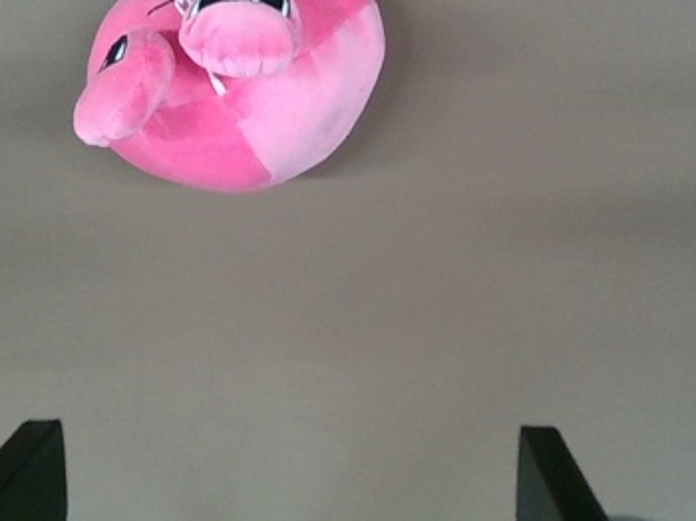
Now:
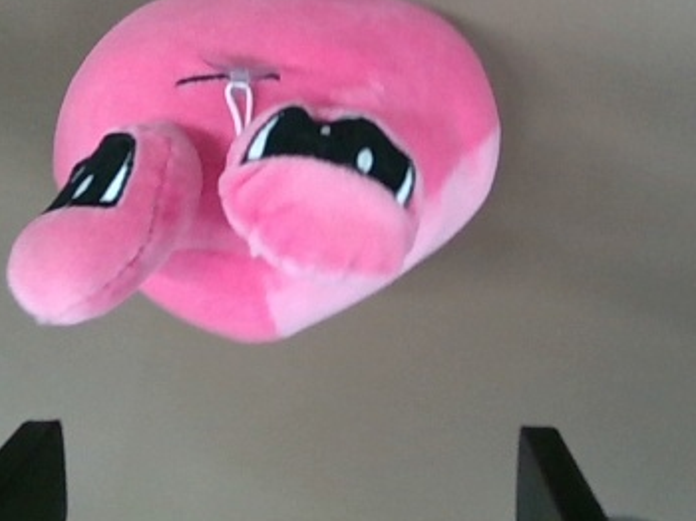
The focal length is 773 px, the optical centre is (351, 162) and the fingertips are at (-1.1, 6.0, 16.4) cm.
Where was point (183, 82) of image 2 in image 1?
[151, 12]
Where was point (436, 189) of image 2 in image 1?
[328, 35]
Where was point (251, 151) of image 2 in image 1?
[190, 13]
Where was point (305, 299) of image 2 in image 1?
[262, 121]
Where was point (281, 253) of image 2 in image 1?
[221, 58]
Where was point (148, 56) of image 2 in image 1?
[126, 7]
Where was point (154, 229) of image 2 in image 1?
[147, 65]
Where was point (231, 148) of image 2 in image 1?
[182, 20]
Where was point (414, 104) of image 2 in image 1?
out of view
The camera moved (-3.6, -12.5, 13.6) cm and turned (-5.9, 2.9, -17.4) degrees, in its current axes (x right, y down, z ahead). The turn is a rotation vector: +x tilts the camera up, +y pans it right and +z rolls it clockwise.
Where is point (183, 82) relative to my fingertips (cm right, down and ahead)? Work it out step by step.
In image 1: (151, 12)
Lens distortion: small
With the camera's turn undone = (151, 12) rotated by (5.9, -2.9, 17.4) degrees = (172, -136)
Parallax in y = -136 - 82 = -218 px
Pixels from centre = -136 - 162 = -298 px
Depth = (focal length × move down - pixels from centre × move ahead) / parallax = (773 × (-12.5) - (-298) × 13.6) / (-218) = (-9662.5 - (-4052.8)) / (-218) = -5609.7 / (-218) = 25.7 cm
Right of the camera = (x - centre x) × depth / focal length = (183 - 351) × 25.7 / 773 = -5.6 cm
Down from the camera = (y - centre y) × depth / focal length = (82 - 162) × 25.7 / 773 = -2.7 cm
From the fingertips = (right, down, depth) - fingertips = (-5.6, -2.7, 25.7) - (-1.1, 6.0, 16.4) = (-4.5, -8.7, 9.3) cm
Between the fingers? no
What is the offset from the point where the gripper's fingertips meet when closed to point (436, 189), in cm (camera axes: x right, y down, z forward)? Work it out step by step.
In image 1: (328, 35)
Lens distortion: small
With the camera's turn undone = (328, 35) rotated by (5.9, -2.9, 17.4) degrees = (341, -55)
Parallax in y = -55 - 189 = -244 px
Pixels from centre = -55 - 162 = -217 px
Depth = (focal length × move down - pixels from centre × move ahead) / parallax = (773 × (-12.5) - (-217) × 13.6) / (-244) = (-9662.5 - (-2951.2)) / (-244) = -6711.3 / (-244) = 27.5 cm
Right of the camera = (x - centre x) × depth / focal length = (436 - 351) × 27.5 / 773 = 3.0 cm
Down from the camera = (y - centre y) × depth / focal length = (189 - 162) × 27.5 / 773 = 1.0 cm
From the fingertips = (right, down, depth) - fingertips = (3.0, 1.0, 27.5) - (-1.1, 6.0, 16.4) = (4.1, -5.0, 11.1) cm
Between the fingers? no
